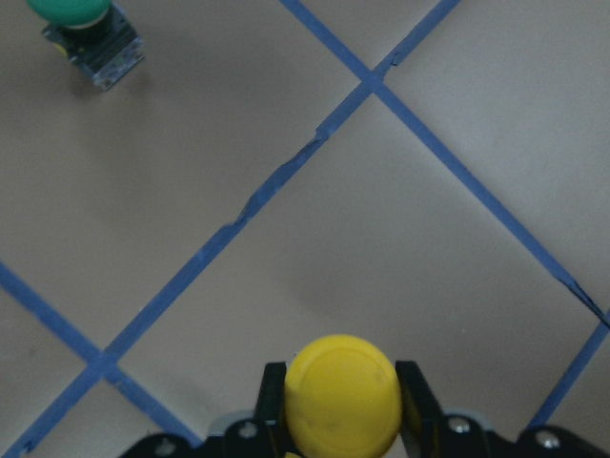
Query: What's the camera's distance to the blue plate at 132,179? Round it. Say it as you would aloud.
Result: not in this picture
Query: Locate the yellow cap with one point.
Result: 342,391
